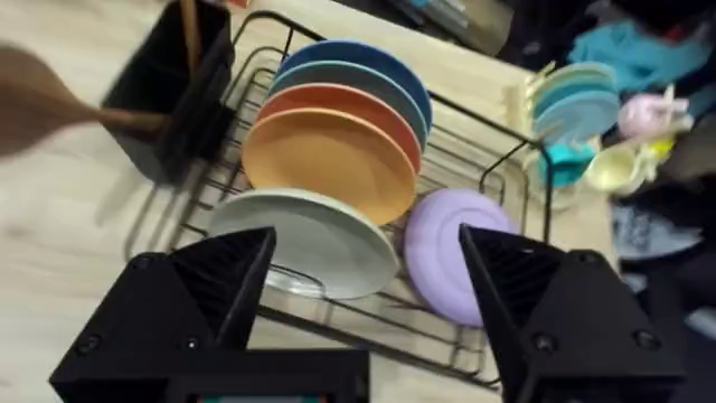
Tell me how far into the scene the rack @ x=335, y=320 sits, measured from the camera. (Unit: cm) Measured from the camera, the rack @ x=335, y=320 is 45.7 cm away.
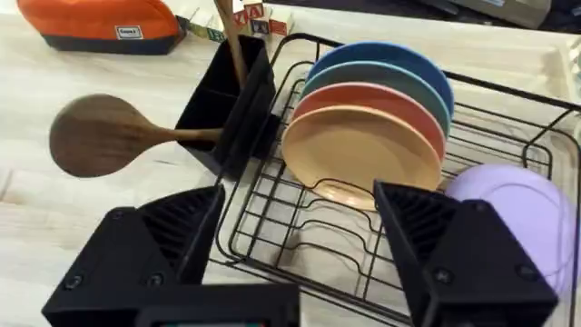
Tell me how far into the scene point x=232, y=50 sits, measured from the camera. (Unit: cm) Measured from the camera, point x=232, y=50 is 39.3 cm away.
